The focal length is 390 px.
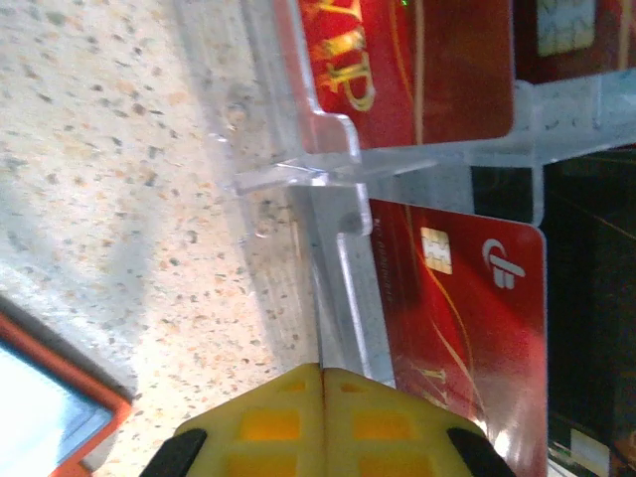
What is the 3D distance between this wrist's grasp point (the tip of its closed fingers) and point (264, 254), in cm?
5.7

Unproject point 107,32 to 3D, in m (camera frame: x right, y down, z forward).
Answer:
(-0.059, -0.059, 0.107)

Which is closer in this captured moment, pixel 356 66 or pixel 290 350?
pixel 356 66

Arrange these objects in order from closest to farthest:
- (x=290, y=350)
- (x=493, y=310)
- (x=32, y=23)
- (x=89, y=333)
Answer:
(x=493, y=310)
(x=32, y=23)
(x=89, y=333)
(x=290, y=350)

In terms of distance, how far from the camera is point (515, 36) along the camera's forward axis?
0.063m

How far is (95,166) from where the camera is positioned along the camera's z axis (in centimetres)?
11.6

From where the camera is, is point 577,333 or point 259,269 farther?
point 259,269

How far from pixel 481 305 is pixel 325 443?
0.151ft

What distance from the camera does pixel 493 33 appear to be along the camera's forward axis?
63mm

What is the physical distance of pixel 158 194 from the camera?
0.122 meters

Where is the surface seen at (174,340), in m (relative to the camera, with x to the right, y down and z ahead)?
(-0.051, 0.035, 0.137)

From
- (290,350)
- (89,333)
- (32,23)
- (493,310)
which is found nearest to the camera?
(493,310)

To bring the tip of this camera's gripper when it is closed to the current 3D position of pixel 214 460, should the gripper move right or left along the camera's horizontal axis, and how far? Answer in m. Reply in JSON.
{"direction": "left", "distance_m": 0.017}

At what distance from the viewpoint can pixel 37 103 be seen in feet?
0.354

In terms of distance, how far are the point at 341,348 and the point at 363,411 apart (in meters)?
0.083

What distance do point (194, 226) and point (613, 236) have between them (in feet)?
0.366

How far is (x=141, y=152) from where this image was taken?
4.64 inches

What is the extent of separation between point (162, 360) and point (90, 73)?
0.312ft

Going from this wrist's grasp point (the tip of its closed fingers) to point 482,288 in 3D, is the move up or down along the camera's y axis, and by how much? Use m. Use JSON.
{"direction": "up", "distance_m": 0.025}

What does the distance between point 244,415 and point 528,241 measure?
0.197 feet

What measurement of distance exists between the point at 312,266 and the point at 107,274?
68 mm

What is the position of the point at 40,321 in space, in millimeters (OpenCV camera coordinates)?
(-90, 26, 124)

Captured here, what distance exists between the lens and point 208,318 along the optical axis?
13.8 centimetres

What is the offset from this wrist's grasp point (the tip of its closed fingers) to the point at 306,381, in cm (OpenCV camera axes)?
(-0.4, -0.6, -1.2)

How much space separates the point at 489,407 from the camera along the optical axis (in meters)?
0.095

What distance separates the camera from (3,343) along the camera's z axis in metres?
0.117
